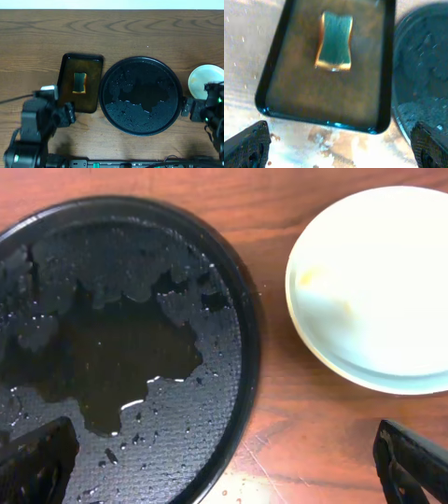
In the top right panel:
Is the closest approach of the TCP's axis to the green sponge @ (335, 41) within 50 mm?
Yep
distance gripper fingertips→the small rectangular tray @ (277, 70) (millimetres)? A rough figure will do. Tell me briefly.
About 220 mm.
Is the green sponge @ (335, 41) still farther away than 100 mm along the line the tool tip is pointing?
Yep
